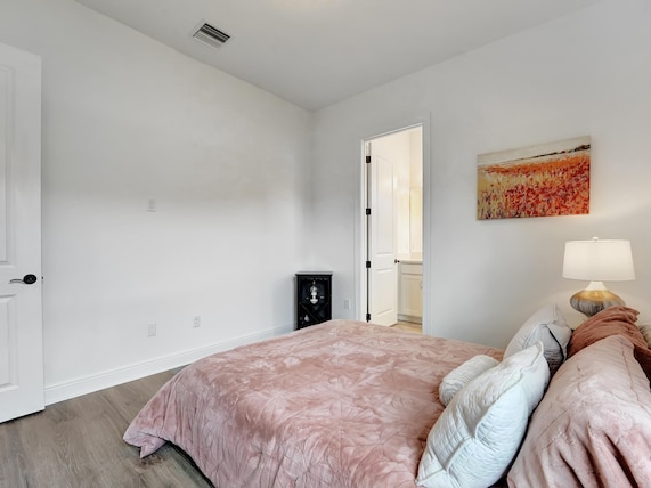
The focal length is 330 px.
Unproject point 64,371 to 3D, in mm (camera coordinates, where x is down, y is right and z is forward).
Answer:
(919, -1888, 2366)

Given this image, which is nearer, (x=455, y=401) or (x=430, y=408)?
(x=455, y=401)

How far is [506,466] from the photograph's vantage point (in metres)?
0.85

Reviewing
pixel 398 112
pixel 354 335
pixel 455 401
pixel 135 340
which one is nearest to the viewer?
pixel 455 401

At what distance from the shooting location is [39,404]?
214 centimetres

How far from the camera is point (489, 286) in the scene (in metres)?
2.88

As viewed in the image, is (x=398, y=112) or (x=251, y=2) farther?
(x=398, y=112)

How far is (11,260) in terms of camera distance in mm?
2050

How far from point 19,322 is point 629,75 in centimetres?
429

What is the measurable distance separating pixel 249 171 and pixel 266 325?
173cm

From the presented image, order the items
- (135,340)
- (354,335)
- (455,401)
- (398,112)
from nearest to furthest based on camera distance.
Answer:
(455,401) < (354,335) < (135,340) < (398,112)

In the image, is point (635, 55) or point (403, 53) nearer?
point (635, 55)

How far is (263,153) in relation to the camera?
3761 mm

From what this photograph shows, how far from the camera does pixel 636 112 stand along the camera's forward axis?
7.33 ft

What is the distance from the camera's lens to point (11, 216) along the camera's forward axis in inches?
80.9

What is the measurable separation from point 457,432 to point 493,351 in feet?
3.69

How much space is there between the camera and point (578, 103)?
2.45 metres

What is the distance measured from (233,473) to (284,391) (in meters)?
0.34

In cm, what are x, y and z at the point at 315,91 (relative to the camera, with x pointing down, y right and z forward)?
(-173, -12, 378)

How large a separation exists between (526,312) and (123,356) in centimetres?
326

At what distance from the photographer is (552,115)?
2.56 m

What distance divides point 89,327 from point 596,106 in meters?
4.05

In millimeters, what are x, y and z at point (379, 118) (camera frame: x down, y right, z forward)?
(-1374, 581, 3631)
